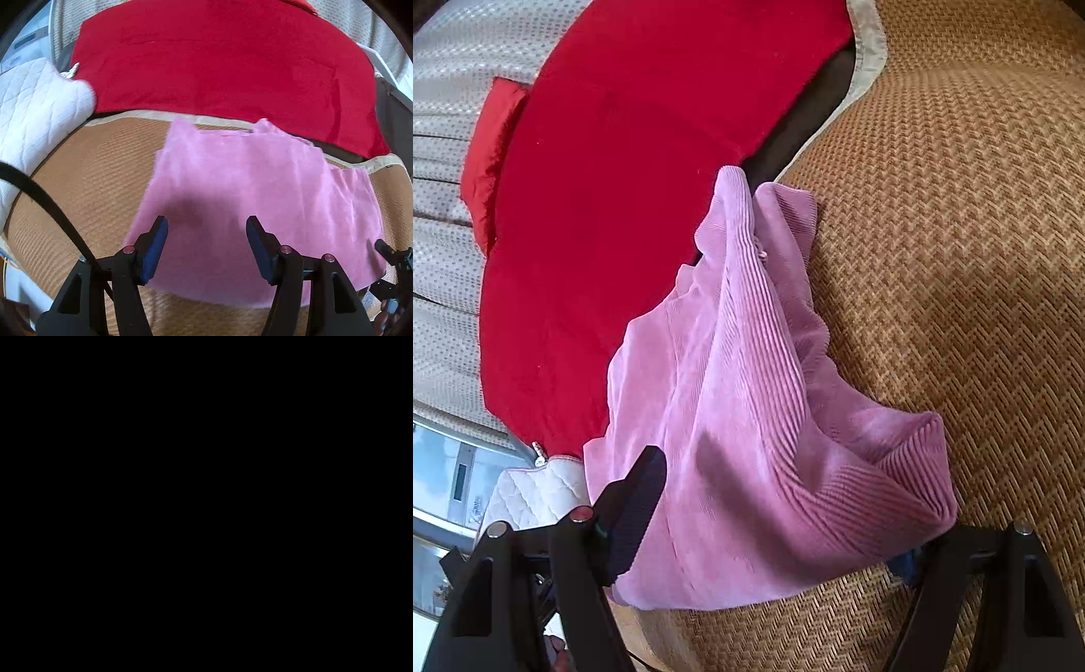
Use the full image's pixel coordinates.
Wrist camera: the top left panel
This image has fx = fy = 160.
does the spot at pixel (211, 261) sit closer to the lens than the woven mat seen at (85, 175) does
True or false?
True.
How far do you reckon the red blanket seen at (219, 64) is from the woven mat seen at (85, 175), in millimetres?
They're about 393 millimetres apart.
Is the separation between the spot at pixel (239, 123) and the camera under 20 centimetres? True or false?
False.
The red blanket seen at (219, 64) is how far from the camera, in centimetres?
Somewhere near 32.8 centimetres.
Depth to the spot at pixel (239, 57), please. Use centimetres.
About 31.4 centimetres.
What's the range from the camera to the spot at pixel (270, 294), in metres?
The spot at pixel (270, 294) sits about 0.118 metres away.
